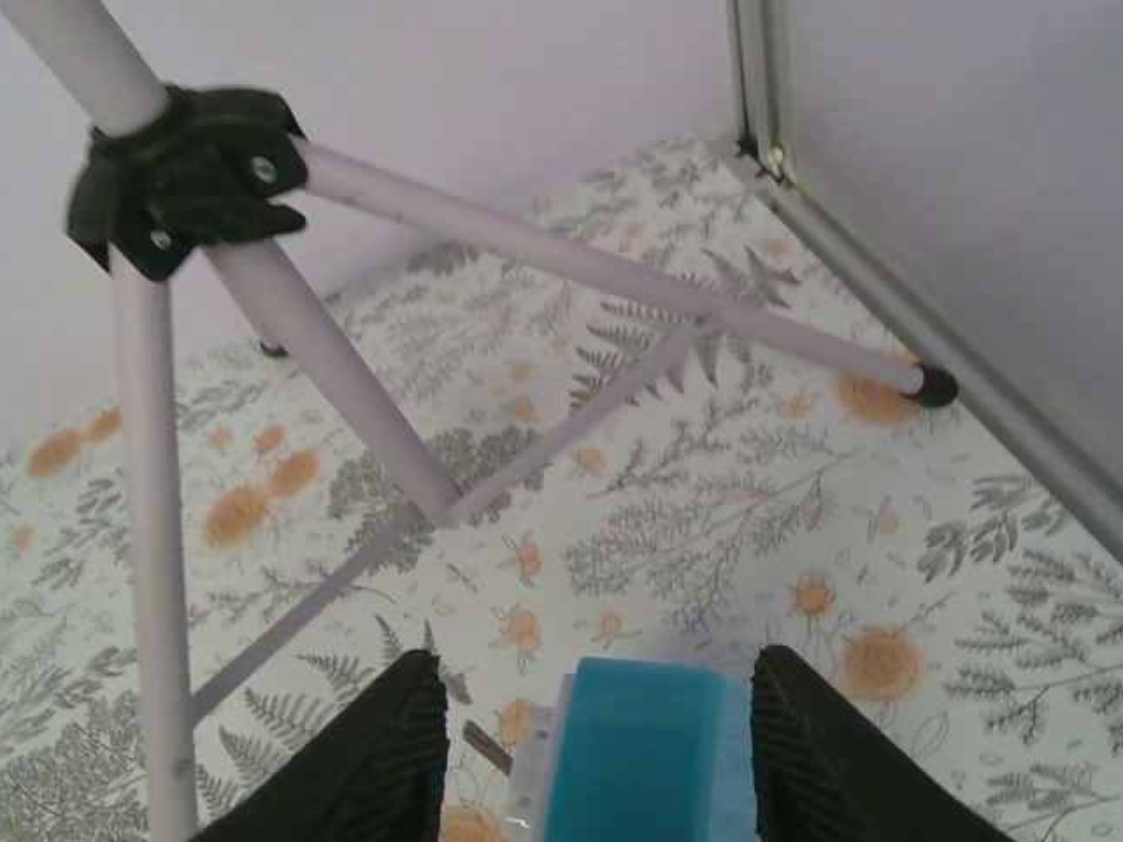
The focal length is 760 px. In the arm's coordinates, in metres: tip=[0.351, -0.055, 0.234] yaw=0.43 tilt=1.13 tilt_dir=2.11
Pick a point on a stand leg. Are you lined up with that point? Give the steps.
Stand leg: pixel (144, 307)
Going straight down, the gripper lands: below the picture
Error right in the picture: about -0.121 m
Error up in the picture: about 0.107 m
Picture right, in the arm's axes = (cos(yaw), sin(yaw)) = (cos(0.43), sin(0.43)) = (0.909, 0.417)
Picture up, in the arm's axes = (-sin(yaw), cos(yaw)) = (-0.417, 0.909)
Move = error right * picture right + error up * picture up = -0.121 * (0.909, 0.417) + 0.107 * (-0.417, 0.909) = (-0.155, 0.047) m
New position = tip + move = (0.351, -0.055) + (-0.155, 0.047) = (0.196, -0.008) m
Distance to move = sqrt((-0.155)^2 + 0.047^2) = 0.162 m
Lined up (within 0.02 m)? 0.162 >= 0.02, so no
